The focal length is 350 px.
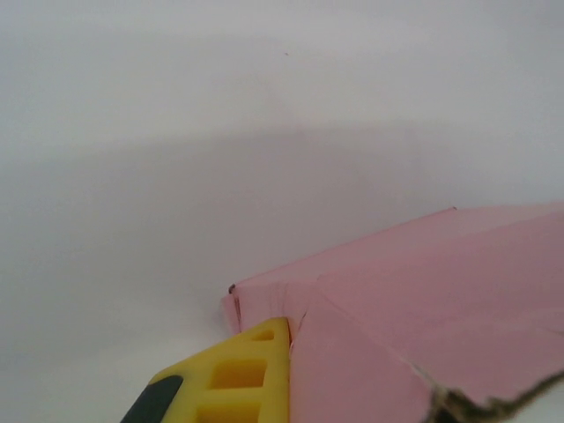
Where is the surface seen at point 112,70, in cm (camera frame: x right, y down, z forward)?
(-11.4, -9.6, 23.3)

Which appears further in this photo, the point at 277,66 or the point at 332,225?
the point at 277,66

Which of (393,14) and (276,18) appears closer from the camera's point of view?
(276,18)

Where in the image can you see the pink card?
[441, 300]

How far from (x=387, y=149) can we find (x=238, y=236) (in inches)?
5.55

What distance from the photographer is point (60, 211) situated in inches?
7.49

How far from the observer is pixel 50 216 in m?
0.188

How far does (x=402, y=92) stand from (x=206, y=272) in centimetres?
22.9

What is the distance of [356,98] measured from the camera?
0.934ft

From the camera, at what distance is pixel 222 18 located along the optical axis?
0.279 meters

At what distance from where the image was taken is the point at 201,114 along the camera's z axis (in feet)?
0.783

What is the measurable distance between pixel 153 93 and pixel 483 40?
35.0 cm

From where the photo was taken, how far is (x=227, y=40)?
272mm

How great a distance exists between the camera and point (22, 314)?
0.167 m

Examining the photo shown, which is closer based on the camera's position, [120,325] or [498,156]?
[120,325]

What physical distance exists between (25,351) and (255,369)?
0.493 ft

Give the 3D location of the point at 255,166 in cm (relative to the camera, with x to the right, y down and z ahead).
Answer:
(-1.6, -3.0, 23.4)

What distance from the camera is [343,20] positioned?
1.046ft
